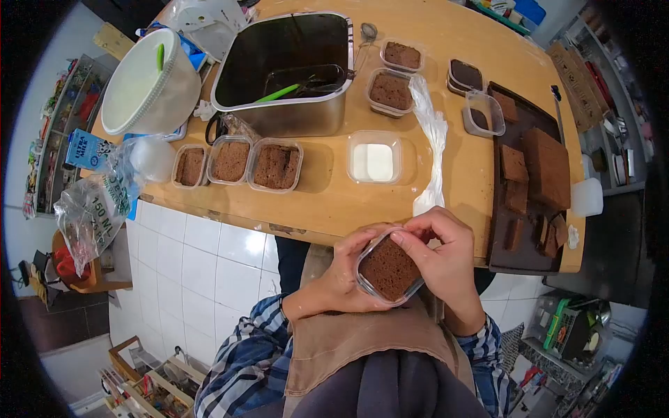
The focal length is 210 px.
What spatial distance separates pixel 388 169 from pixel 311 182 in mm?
119

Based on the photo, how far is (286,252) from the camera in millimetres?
526

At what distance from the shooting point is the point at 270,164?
0.957 ft

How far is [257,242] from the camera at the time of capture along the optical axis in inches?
42.96

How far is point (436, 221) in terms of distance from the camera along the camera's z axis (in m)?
0.193

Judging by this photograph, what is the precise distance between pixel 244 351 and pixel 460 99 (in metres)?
0.539

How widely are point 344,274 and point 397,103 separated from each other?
24.9cm

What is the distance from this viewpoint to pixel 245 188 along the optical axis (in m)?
0.333

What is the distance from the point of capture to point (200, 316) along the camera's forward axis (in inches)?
42.26

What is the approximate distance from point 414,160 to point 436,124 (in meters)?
0.071

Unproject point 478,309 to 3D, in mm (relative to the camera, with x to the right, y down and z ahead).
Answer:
(180, 124, 202)

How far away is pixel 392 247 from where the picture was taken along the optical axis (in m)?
0.232

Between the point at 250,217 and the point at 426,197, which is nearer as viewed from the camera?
the point at 426,197

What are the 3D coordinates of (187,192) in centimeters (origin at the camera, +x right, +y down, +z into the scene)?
(-28.4, -3.4, 34.2)

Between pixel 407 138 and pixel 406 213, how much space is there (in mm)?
118

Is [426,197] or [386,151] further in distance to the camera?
[386,151]

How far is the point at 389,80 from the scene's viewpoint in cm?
28.5

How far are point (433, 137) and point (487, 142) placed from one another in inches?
5.87

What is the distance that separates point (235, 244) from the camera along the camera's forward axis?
1.088 m

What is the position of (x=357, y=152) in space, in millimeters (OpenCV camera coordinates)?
(34, -87, 315)
